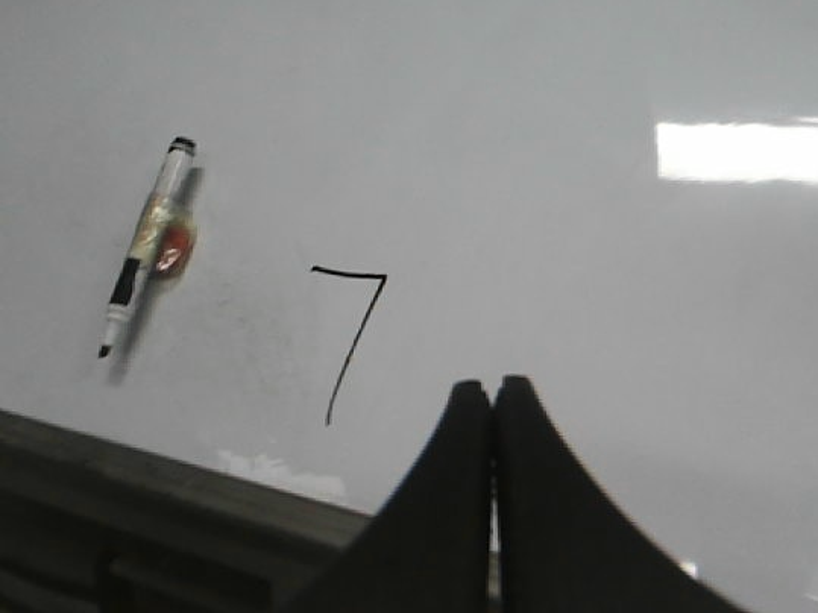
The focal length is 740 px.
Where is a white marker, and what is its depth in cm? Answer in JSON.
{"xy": [163, 211], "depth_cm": 45.6}
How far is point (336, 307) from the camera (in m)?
0.414
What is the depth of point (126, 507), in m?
0.425
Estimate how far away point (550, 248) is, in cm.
38.4
